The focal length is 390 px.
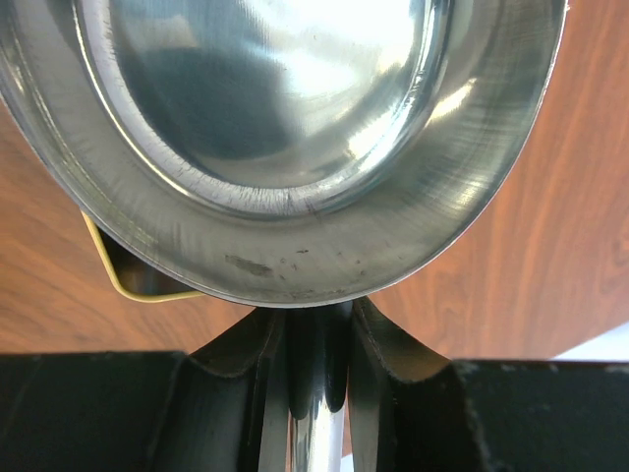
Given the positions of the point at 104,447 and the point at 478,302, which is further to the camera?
the point at 478,302

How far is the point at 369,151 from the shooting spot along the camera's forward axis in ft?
0.423

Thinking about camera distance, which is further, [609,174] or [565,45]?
[609,174]

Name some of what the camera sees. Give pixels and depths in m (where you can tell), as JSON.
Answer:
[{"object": "tray", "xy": [128, 282]}, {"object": "steel spoon", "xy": [275, 147], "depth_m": 0.124}]

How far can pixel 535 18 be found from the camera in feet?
0.347

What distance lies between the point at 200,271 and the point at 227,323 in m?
0.132

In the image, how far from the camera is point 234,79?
0.116 meters

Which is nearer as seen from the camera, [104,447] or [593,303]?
[104,447]

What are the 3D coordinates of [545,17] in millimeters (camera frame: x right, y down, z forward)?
(61, -61, 104)

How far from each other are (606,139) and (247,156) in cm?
22.1

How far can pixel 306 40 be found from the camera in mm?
118

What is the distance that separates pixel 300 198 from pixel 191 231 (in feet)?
0.121

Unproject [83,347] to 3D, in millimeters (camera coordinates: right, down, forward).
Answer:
(-125, 55, 199)

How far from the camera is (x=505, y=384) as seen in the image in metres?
0.033

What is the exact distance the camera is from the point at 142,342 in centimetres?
21.1

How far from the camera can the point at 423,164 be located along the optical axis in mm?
125

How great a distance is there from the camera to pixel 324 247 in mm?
117
